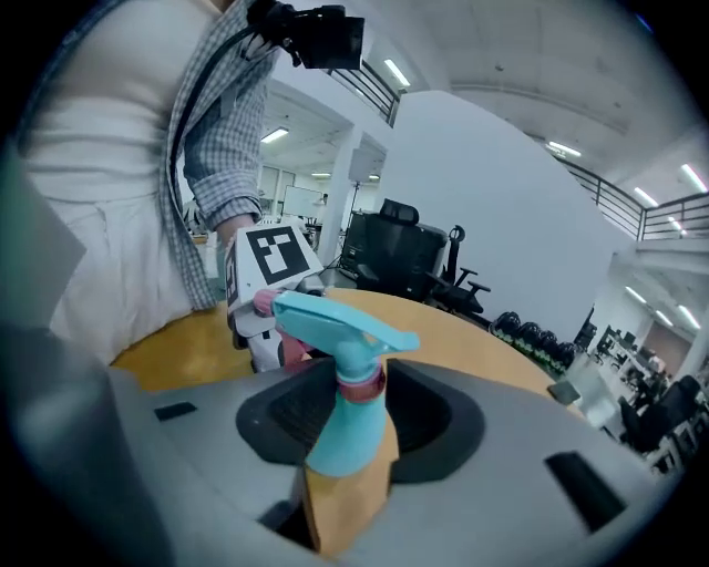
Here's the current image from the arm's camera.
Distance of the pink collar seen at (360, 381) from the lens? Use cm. About 9.8 cm from the camera.
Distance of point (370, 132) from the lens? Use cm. About 251.1 cm from the camera.
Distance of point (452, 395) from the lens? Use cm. About 5.8 cm from the camera.
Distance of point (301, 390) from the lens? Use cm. About 7.3 cm from the camera.
